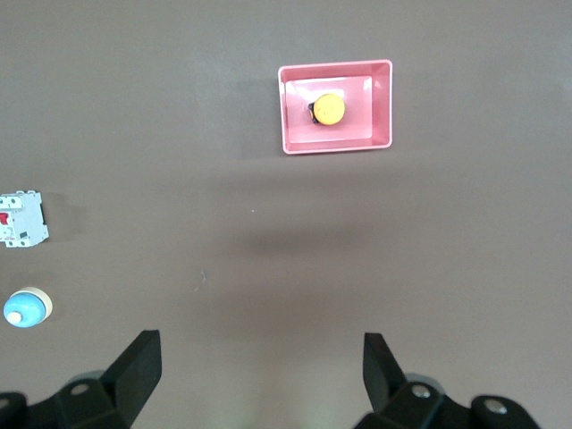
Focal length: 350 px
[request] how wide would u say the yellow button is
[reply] It's about 3.9 centimetres across.
